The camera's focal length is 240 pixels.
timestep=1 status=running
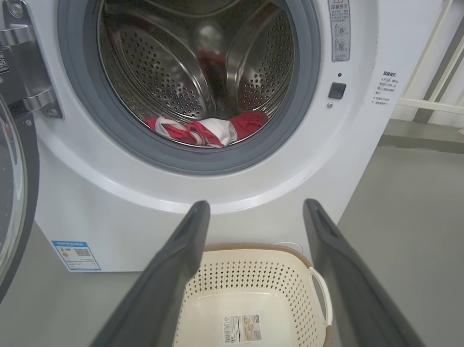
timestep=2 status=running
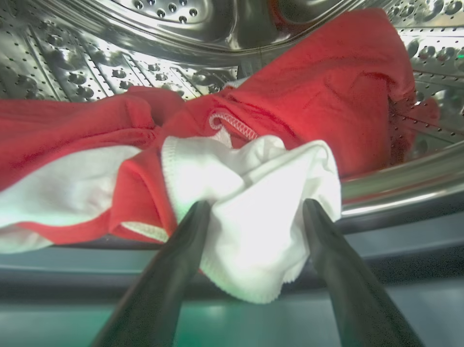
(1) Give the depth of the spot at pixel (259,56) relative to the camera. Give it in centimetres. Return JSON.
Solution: {"value_cm": 31.2}
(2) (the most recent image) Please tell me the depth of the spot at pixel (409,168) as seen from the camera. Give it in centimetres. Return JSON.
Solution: {"value_cm": 9.8}
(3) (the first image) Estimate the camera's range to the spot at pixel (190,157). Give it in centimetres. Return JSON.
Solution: {"value_cm": 41.7}
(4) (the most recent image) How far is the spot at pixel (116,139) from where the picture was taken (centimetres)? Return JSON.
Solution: {"value_cm": 13.0}
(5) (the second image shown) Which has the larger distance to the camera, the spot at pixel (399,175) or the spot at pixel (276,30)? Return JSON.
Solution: {"value": "spot at pixel (276,30)"}
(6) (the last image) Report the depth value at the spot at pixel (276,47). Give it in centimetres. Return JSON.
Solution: {"value_cm": 30.5}
